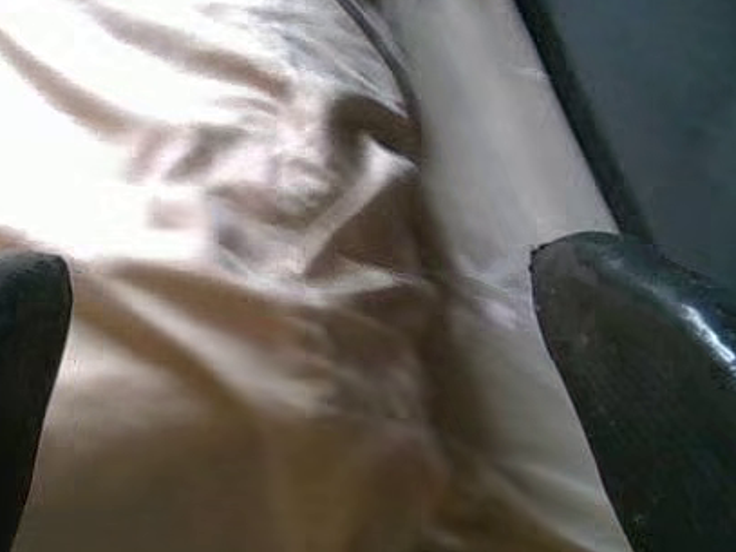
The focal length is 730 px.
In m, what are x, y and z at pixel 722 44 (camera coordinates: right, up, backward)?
(0.179, 0.117, -0.377)

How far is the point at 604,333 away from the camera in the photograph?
8.8 centimetres

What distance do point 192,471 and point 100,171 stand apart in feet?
0.538

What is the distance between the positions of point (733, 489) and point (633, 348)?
0.019 metres

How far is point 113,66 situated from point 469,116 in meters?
0.296

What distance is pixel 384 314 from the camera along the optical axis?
11.90 inches

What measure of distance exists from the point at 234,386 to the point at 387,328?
0.237ft

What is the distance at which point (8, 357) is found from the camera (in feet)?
0.244

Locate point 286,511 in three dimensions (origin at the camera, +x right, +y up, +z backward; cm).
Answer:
(-3.0, -8.7, -26.6)

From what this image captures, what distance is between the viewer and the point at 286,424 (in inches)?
10.08

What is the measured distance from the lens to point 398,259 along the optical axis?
34.0cm

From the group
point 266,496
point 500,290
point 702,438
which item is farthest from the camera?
point 500,290

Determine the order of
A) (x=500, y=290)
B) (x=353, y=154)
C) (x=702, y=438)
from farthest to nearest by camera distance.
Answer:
(x=500, y=290), (x=353, y=154), (x=702, y=438)

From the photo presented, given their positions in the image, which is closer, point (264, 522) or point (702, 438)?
point (702, 438)

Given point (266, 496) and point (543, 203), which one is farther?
point (543, 203)

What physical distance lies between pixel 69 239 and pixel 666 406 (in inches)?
10.85

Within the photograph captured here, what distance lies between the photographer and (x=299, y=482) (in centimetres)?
26.1

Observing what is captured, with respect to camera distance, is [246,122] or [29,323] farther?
[246,122]

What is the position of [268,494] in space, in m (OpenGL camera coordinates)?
(-0.037, -0.081, -0.266)

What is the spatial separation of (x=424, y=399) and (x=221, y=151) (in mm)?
150

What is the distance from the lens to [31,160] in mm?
363

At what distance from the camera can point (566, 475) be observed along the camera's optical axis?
389 millimetres

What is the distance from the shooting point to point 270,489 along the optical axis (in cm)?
26.4
